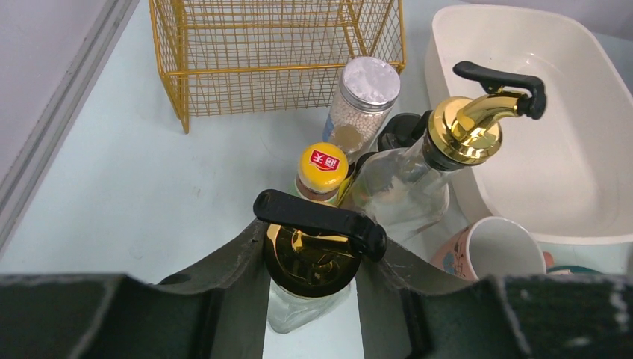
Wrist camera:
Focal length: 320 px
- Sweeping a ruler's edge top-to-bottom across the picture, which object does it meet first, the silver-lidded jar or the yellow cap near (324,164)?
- The silver-lidded jar
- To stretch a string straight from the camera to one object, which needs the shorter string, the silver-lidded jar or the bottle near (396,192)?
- The bottle
